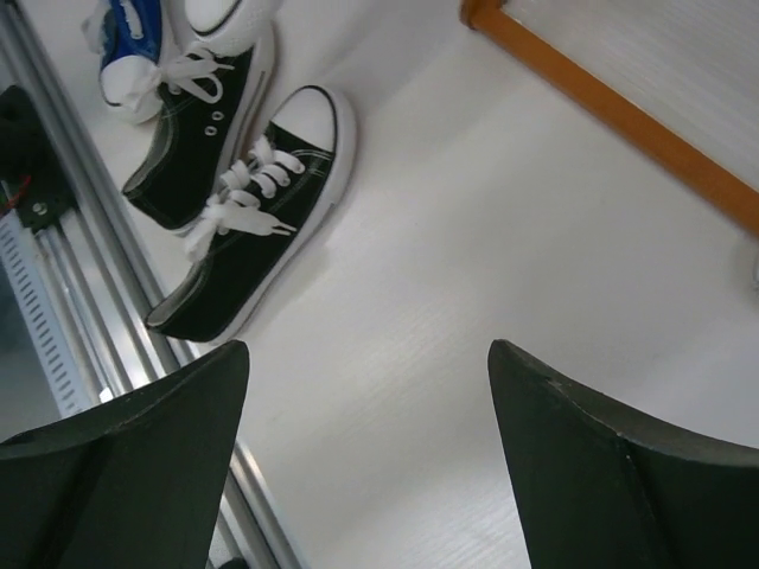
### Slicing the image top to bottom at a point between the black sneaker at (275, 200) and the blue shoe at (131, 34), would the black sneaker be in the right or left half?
right

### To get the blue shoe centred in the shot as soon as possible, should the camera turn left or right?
left

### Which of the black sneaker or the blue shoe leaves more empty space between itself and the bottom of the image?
the blue shoe

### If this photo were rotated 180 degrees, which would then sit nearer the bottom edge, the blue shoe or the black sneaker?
the blue shoe

